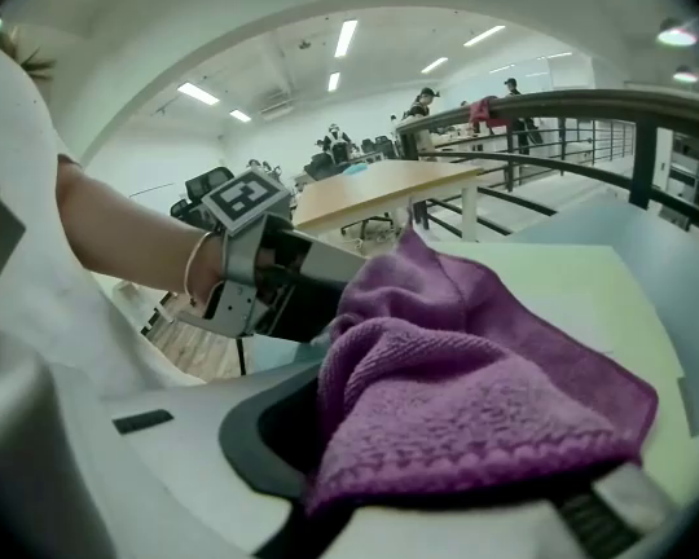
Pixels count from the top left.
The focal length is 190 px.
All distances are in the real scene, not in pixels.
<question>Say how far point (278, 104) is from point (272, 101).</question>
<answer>Approx. 0.8 ft</answer>
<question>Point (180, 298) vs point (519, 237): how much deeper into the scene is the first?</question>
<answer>Approx. 7.7 ft</answer>
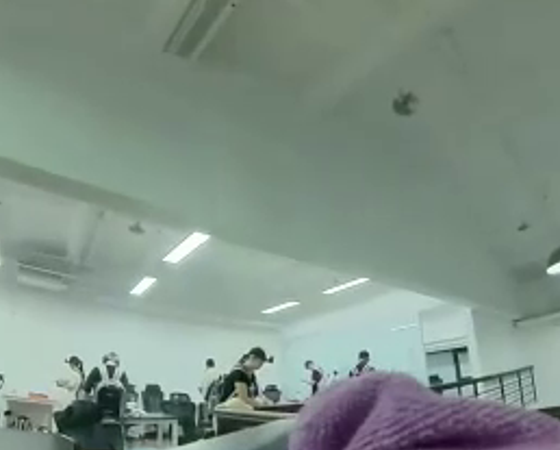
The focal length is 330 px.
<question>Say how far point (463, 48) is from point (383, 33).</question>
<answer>Approx. 2.2 ft</answer>
